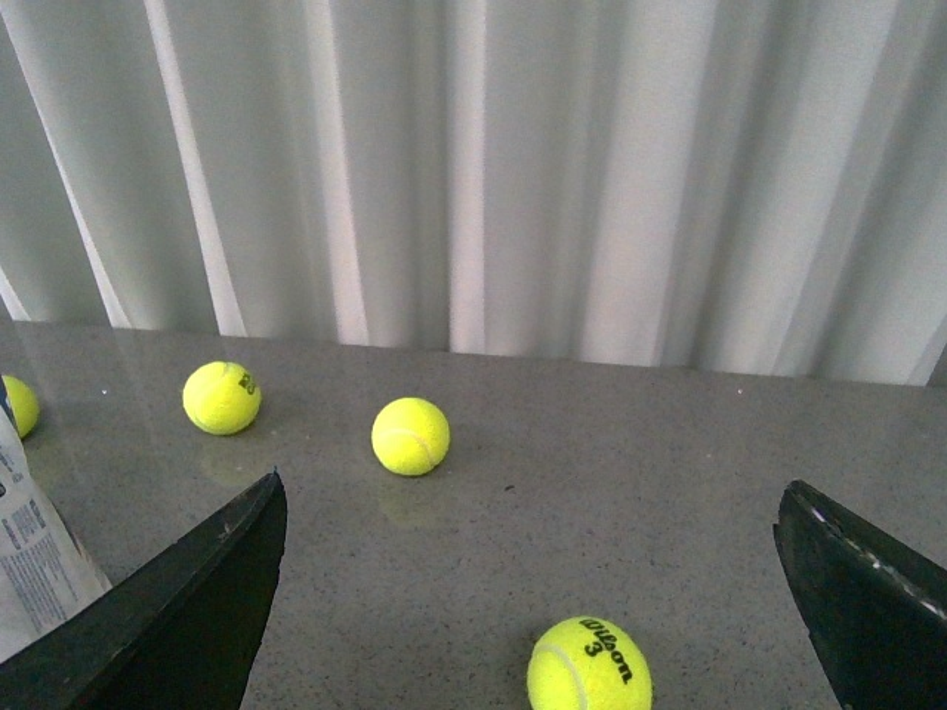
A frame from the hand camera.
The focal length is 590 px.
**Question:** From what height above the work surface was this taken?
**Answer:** It's 35.4 cm up.

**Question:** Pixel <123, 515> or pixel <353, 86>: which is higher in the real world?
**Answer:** It's pixel <353, 86>.

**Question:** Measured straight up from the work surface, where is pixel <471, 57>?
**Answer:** It's 32.2 cm up.

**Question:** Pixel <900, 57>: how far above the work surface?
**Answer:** It's 33.2 cm up.

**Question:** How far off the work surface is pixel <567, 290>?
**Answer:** It's 8.2 cm up.

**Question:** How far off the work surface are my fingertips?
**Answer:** The drop is 28.4 cm.

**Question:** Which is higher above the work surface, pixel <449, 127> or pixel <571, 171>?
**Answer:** It's pixel <449, 127>.

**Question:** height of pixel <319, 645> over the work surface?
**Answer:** Its height is 0.0 cm.

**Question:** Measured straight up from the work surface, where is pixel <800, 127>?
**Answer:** It's 27.0 cm up.

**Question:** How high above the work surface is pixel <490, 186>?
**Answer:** It's 20.3 cm up.

